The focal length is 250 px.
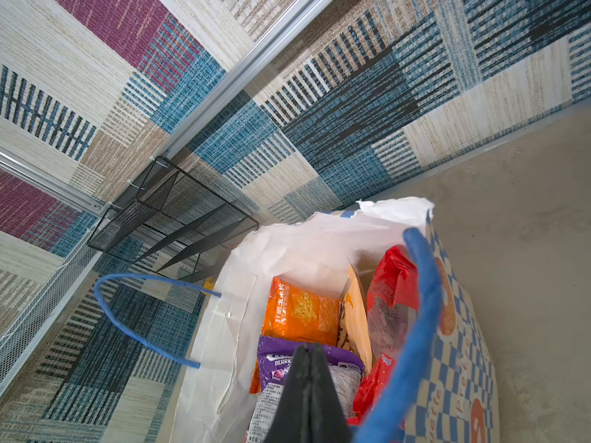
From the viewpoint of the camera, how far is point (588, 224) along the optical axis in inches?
12.10

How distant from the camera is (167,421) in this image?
703mm

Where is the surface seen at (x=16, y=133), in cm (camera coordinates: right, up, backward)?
(-67.4, 20.1, -63.5)

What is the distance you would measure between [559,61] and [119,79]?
77.6 cm

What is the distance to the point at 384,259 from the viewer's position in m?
0.263

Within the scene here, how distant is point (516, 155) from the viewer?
1.365 ft

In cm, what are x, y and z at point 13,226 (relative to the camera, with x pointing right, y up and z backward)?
(-72.8, -1.2, -68.2)

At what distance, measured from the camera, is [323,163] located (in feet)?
1.958

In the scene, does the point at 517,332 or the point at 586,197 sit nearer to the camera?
the point at 517,332

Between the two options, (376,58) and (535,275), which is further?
(376,58)

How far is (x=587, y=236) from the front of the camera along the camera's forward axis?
0.302 meters

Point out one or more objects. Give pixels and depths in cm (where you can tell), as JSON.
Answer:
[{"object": "blue cord handle", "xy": [430, 306]}, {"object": "orange packet", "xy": [303, 314], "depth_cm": 34.0}]

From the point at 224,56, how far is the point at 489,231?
0.527m

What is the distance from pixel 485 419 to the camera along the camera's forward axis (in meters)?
0.209

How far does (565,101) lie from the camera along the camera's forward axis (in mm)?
411

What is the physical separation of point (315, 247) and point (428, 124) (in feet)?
1.201

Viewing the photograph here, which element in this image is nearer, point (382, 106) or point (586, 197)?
point (586, 197)

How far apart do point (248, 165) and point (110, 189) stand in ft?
1.457
